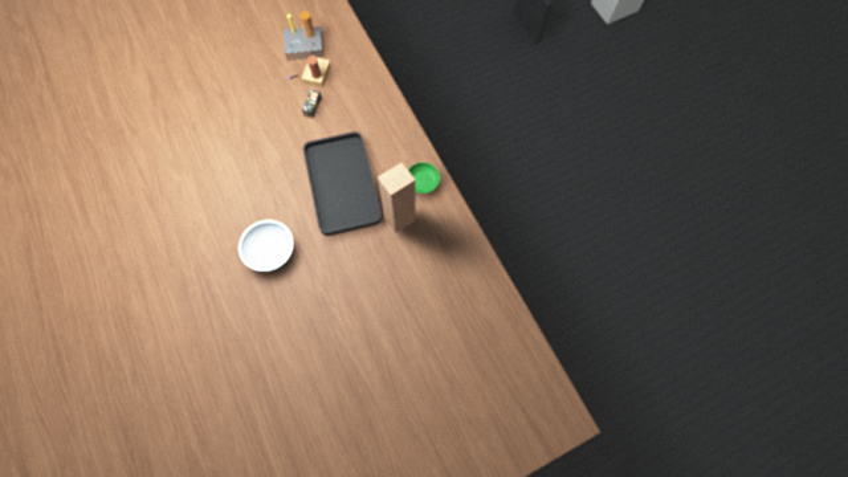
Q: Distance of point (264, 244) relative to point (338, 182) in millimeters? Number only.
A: 226
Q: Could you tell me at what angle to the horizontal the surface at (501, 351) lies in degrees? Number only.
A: 0
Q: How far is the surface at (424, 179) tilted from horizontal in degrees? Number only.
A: 2
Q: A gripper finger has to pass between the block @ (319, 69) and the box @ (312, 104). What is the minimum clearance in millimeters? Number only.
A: 30
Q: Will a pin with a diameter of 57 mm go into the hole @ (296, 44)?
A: no
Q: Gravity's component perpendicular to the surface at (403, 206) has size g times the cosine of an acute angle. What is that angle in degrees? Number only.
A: 90
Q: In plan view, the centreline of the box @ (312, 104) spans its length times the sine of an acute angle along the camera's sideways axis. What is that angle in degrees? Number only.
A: 15
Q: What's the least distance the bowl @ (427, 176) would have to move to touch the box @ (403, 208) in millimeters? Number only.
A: 36
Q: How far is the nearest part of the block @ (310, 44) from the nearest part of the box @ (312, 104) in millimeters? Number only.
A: 119
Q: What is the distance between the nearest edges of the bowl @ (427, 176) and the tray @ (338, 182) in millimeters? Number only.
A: 74
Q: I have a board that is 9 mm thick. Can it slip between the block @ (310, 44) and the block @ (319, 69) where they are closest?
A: yes
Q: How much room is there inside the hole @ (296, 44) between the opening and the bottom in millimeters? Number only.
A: 8
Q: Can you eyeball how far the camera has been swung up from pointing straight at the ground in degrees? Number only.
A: 19
